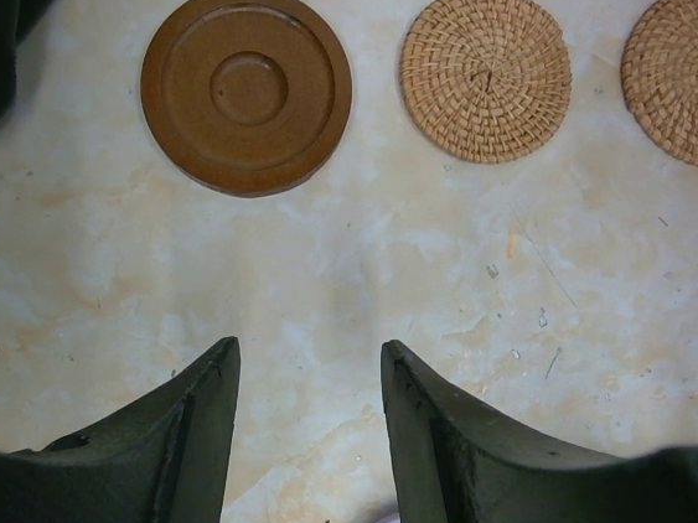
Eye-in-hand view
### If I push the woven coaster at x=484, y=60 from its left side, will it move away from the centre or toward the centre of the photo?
Away from the centre

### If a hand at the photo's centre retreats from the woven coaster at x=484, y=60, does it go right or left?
Left

